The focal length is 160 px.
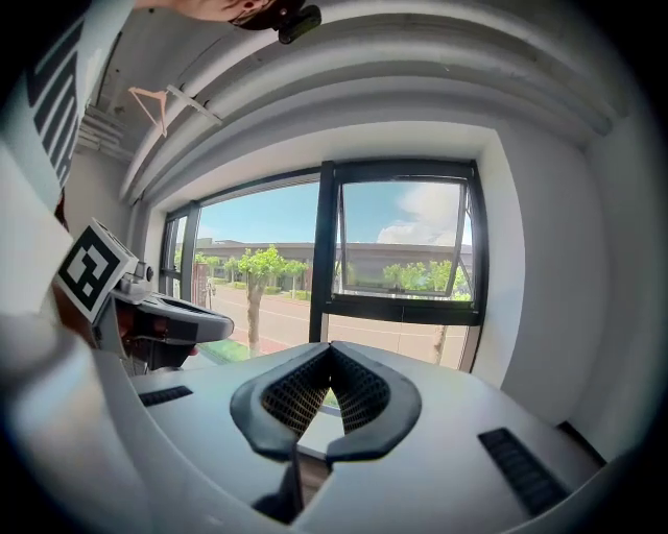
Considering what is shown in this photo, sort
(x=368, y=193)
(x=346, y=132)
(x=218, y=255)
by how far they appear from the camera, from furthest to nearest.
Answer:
(x=218, y=255)
(x=368, y=193)
(x=346, y=132)

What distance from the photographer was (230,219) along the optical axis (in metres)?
1.306

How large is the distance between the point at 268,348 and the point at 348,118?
1584mm

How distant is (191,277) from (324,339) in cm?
165.7

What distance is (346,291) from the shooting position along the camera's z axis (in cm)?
94.6

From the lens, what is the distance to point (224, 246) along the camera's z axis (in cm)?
131.5

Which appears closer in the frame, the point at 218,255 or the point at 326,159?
the point at 326,159

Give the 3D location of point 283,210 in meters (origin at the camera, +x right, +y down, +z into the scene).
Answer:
(-0.363, -0.403, 1.109)

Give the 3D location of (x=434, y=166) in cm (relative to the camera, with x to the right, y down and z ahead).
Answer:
(58.6, -56.4, 72.8)

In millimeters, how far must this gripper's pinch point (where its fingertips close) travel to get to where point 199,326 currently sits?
128

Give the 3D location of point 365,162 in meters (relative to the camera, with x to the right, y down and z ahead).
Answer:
(0.205, -0.630, 0.862)

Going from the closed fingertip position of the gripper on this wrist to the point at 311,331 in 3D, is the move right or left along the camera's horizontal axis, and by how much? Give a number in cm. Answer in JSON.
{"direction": "left", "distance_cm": 11.5}

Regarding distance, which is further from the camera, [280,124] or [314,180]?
[314,180]

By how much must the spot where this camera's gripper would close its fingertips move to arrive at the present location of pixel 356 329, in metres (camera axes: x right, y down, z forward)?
(0.154, 0.342, 0.813)

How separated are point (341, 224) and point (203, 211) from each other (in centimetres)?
168.8

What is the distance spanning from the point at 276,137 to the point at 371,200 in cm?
67.6

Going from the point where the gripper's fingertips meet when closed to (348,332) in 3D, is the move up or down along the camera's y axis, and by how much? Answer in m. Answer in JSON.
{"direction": "down", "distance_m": 0.368}

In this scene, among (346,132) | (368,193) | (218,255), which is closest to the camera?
(346,132)

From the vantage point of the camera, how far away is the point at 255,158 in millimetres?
840

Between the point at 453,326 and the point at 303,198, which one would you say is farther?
the point at 303,198

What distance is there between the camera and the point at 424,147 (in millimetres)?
667

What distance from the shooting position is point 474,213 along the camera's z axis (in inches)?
26.43

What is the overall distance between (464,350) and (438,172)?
103.8 centimetres

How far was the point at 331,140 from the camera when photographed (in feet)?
2.328

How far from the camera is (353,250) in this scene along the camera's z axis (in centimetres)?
95.1

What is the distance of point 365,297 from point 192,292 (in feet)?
6.113

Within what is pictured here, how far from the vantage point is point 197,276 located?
1.457m
